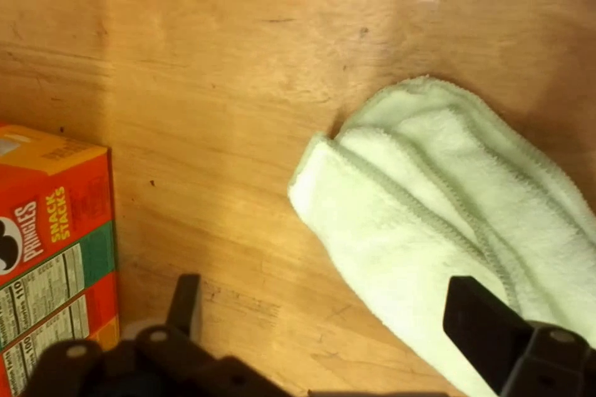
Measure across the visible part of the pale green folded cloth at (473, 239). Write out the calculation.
Physical size: about 12.4 cm
Endpoints: (381, 322), (557, 166)
Apparent size = sqrt((557 - 381)^2 + (322 - 166)^2) = 235 px
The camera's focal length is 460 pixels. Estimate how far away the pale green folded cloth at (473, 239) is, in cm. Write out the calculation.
Depth = focal length * physical size / apparent size = 460 * 12.4 / 235 = 24.3 cm
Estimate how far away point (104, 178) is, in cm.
37.0
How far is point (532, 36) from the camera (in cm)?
22.6
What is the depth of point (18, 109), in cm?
39.8
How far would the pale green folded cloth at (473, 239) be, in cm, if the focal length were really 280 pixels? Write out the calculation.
Depth = focal length * physical size / apparent size = 280 * 12.4 / 235 = 14.8 cm
